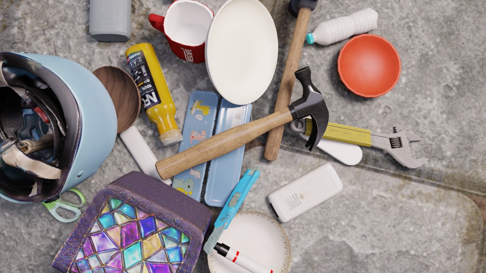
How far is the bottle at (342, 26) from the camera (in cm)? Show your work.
Endpoints: (306, 39), (378, 16)
Actual span ≈ 14.4 cm
Span in the image = sqrt((378 - 306)^2 + (39 - 16)^2) = 76 px
Focal length ≈ 350 px
Depth = focal length * actual span / span in the image = 350 * 14.4 / 76 = 66.3 cm
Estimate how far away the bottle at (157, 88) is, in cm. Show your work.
Endpoints: (136, 44), (173, 144)
Actual span ≈ 19.5 cm
Span in the image = sqrt((173 - 136)^2 + (144 - 44)^2) = 107 px
Depth = focal length * actual span / span in the image = 350 * 19.5 / 107 = 63.8 cm
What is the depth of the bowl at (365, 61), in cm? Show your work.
Endpoints: (337, 64), (401, 64)
Actual span ≈ 12.3 cm
Span in the image = 401 - 337 = 64 px
Depth = focal length * actual span / span in the image = 350 * 12.3 / 64 = 67.3 cm
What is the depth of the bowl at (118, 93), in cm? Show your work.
Endpoints: (103, 66), (128, 128)
Actual span ≈ 12.2 cm
Span in the image = sqrt((128 - 103)^2 + (128 - 66)^2) = 67 px
Depth = focal length * actual span / span in the image = 350 * 12.2 / 67 = 63.7 cm
